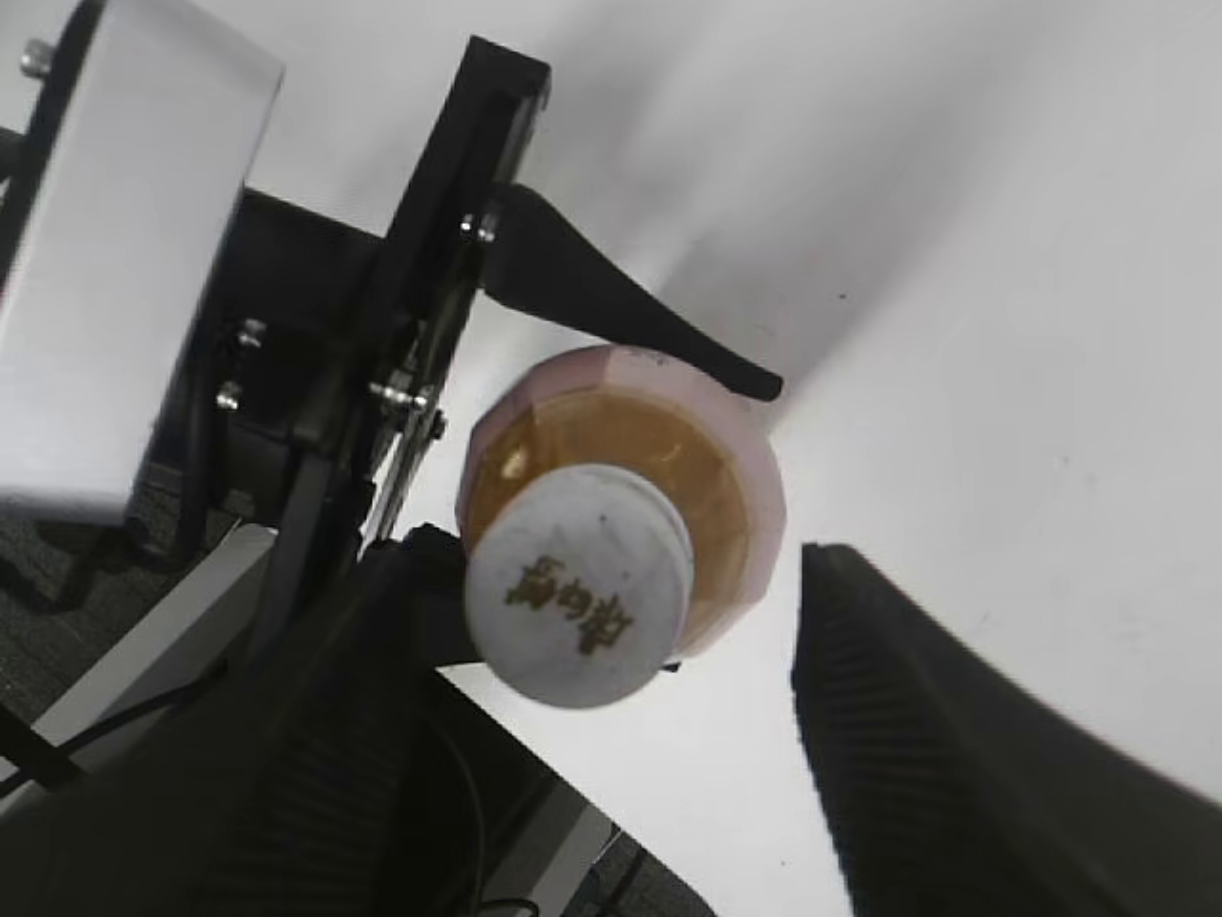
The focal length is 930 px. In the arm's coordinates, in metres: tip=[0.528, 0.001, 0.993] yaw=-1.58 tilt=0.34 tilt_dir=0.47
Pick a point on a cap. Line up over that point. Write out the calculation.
Cap: at (575, 587)
Spot straight below the gripper: (606, 620)
Gap right in the picture ≈ -0.003 m
Gap up in the picture ≈ 0.006 m
Picture right, in the arm's axes = (cos(yaw), sin(yaw)) = (cos(-1.58), sin(-1.58)) = (-0.009, -1.000)
Picture up, in the arm's axes = (-sin(yaw), cos(yaw)) = (1.000, -0.009)
Move = gap right × picture right + gap up × picture up = -0.003 × (-0.009, -1.000) + 0.006 × (1.000, -0.009) = (0.006, 0.003) m
Goal = tip + move = (0.528, 0.001) + (0.006, 0.003) = (0.534, 0.004) m
Distance to move = √(0.006² + 0.003²) = 0.007 m
Lined up already (within 0.02 m)? 0.007 < 0.02, so yes
